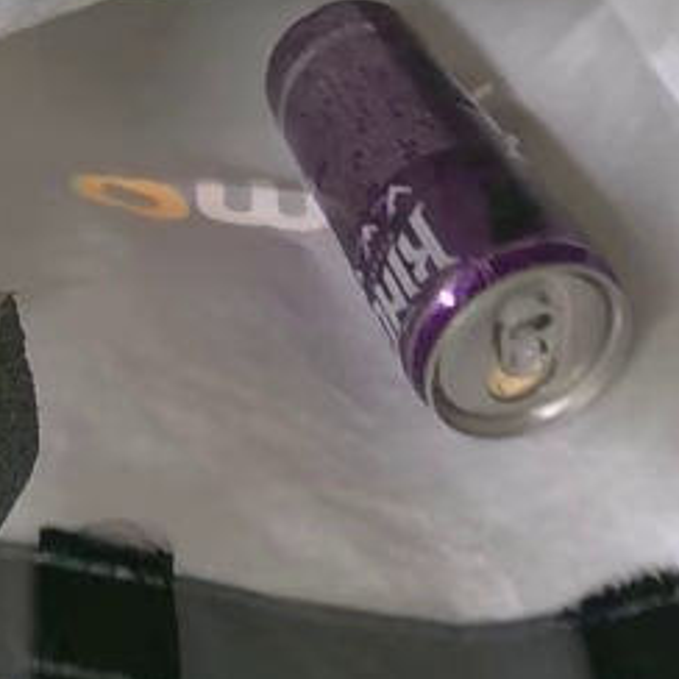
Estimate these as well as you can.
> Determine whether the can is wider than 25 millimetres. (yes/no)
Yes.
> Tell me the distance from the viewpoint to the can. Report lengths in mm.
252 millimetres.
